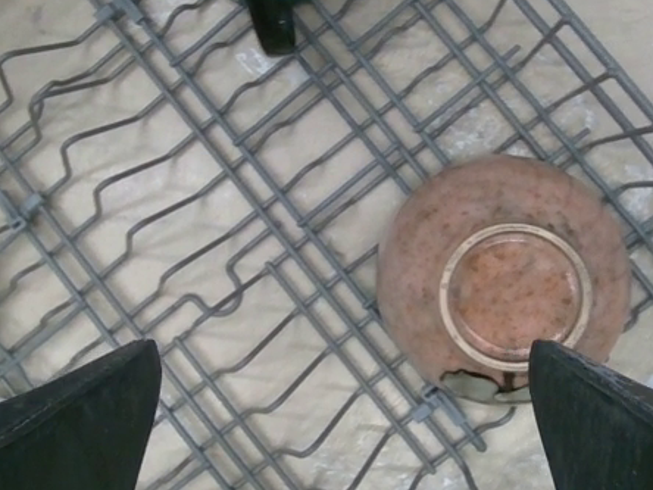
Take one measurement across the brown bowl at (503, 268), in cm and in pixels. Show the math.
Actual size ≈ 12.0 cm
Edge pixels: (388, 332), (615, 220)
Size in the image = √((615 - 388)² + (332 - 220)²) = 253 px
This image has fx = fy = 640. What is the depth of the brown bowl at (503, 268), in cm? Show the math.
Depth = focal length × actual size / size in the image = 640 × 12.0 / 253 = 30.4 cm
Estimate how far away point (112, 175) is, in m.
0.377
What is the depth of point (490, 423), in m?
0.353
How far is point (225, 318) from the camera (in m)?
0.371
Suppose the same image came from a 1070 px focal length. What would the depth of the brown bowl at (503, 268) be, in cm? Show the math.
Depth = focal length × actual size / size in the image = 1070 × 12.0 / 253 = 50.8 cm
